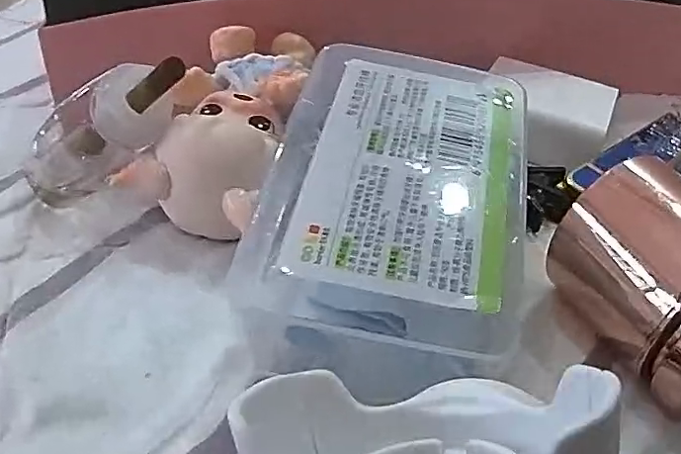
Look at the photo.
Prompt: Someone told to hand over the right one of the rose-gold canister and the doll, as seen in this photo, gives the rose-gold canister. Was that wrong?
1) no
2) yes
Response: 1

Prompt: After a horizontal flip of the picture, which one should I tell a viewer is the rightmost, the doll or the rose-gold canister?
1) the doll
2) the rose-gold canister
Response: 1

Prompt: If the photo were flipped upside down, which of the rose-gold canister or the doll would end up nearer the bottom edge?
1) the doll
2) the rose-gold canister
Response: 1

